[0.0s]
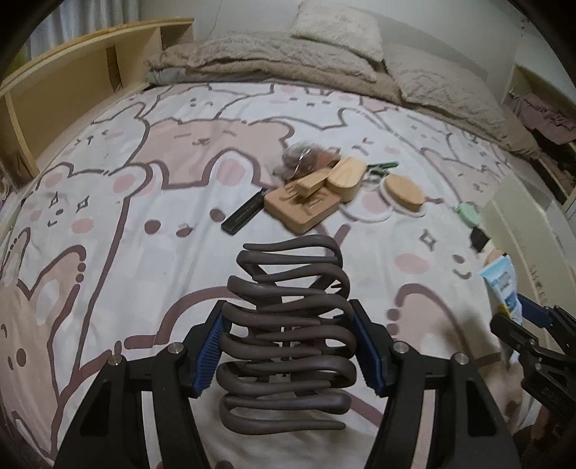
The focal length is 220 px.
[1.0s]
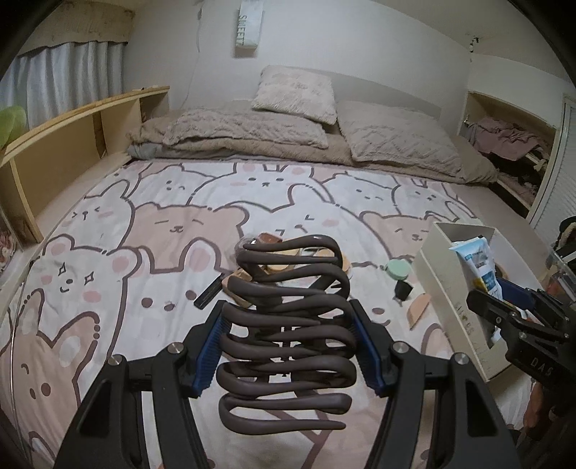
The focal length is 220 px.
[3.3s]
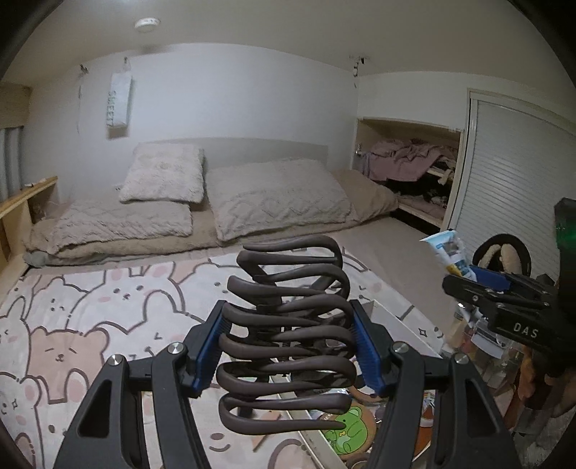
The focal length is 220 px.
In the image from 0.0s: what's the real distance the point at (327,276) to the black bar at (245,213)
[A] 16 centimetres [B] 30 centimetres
[A] 16 centimetres
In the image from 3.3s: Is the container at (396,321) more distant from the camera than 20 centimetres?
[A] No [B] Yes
[B] Yes
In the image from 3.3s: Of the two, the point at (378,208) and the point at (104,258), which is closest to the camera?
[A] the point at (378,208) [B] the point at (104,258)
[B] the point at (104,258)
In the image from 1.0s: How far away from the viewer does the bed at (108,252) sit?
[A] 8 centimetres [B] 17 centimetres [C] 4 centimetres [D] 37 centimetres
[D] 37 centimetres
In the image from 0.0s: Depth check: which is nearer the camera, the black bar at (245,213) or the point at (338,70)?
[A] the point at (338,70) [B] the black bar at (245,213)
[B] the black bar at (245,213)
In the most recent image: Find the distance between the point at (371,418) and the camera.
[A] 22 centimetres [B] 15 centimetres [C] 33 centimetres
[A] 22 centimetres
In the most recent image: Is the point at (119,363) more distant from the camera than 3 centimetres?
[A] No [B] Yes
[B] Yes
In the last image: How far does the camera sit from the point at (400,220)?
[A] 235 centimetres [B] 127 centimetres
[B] 127 centimetres
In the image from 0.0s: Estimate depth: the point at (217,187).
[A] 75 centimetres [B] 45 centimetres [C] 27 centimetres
[C] 27 centimetres
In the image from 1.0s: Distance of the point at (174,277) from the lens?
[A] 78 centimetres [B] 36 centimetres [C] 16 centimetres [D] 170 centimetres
[B] 36 centimetres
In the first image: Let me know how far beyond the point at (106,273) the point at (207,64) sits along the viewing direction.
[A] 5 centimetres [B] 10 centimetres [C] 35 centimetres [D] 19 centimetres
[C] 35 centimetres
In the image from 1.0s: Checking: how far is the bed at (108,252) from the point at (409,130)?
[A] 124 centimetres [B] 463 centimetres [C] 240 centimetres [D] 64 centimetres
[A] 124 centimetres
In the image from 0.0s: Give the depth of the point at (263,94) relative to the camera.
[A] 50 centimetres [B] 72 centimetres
[A] 50 centimetres
